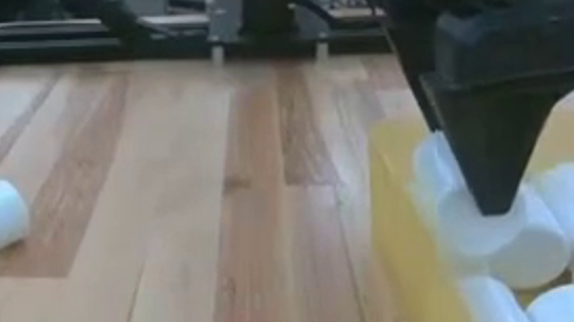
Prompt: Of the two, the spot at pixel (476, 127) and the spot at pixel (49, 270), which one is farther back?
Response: the spot at pixel (49, 270)

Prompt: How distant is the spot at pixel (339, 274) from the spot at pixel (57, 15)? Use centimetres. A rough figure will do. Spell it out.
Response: fifty-six centimetres

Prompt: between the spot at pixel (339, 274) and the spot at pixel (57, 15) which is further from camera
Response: the spot at pixel (57, 15)

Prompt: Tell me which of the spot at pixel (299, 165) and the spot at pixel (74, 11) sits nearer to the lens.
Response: the spot at pixel (299, 165)

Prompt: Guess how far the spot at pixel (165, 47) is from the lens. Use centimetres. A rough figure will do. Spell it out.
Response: seventy-four centimetres

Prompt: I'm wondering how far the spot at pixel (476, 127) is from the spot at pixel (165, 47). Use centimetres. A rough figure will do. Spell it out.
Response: fifty-one centimetres

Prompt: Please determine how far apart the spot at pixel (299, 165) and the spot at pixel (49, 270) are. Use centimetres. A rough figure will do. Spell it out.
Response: twenty-one centimetres

